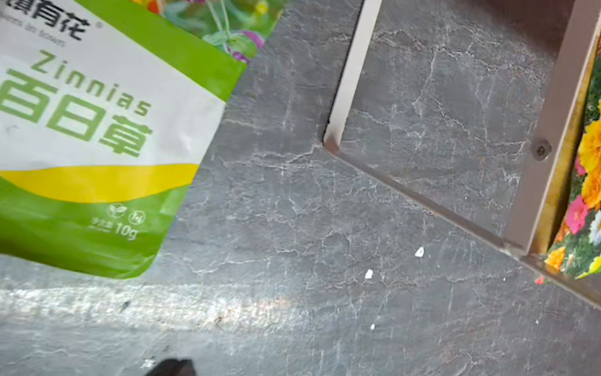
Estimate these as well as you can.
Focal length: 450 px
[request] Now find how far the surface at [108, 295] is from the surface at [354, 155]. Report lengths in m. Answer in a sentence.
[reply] The distance separating the surface at [354, 155] and the surface at [108, 295] is roughly 0.150 m.
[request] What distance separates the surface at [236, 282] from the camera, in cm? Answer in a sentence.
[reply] The distance from the camera to the surface at [236, 282] is 29.7 cm.
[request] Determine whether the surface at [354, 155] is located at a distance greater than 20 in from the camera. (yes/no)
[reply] No
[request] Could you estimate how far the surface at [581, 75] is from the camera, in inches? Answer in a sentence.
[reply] The camera is separated from the surface at [581, 75] by 5.5 in.
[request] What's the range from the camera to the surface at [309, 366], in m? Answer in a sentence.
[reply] In camera coordinates, the surface at [309, 366] has a depth of 0.343 m.
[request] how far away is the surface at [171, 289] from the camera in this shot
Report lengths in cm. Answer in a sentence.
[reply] The surface at [171, 289] has a depth from the camera of 28.1 cm.
